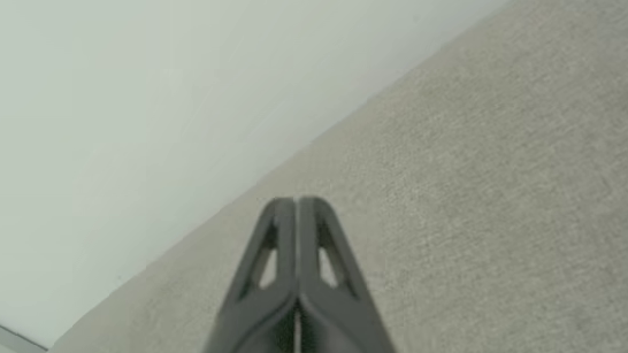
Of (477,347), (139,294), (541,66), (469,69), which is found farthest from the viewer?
(139,294)

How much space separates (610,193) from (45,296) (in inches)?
38.38

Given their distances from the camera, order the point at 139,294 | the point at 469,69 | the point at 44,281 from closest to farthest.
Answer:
the point at 469,69 < the point at 139,294 < the point at 44,281

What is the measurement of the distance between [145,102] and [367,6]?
0.30 meters

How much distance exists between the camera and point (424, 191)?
1.082 ft

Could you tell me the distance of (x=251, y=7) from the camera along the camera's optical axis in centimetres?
63.0

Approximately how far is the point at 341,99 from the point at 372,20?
106mm

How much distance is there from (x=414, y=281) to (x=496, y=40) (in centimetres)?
20.1

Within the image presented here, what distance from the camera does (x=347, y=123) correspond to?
0.48 m

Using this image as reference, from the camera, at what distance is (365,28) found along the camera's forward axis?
0.64 metres

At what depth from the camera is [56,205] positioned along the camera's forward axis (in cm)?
83.7

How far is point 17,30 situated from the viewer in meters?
0.66

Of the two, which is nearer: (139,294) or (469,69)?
(469,69)

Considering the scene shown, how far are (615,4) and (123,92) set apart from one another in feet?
1.86

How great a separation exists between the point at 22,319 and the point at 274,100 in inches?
27.49

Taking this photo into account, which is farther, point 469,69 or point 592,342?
point 469,69

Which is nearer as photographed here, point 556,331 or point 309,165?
point 556,331

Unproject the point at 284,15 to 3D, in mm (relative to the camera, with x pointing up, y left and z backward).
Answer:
(182, 34, -633)

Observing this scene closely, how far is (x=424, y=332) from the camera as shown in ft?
0.85

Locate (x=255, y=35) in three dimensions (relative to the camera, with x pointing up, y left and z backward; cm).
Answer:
(16.5, 6.8, -65.1)

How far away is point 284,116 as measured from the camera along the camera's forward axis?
0.71 m

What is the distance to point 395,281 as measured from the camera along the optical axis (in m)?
0.30

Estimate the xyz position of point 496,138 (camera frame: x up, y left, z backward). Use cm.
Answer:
(2.1, -10.1, -31.6)
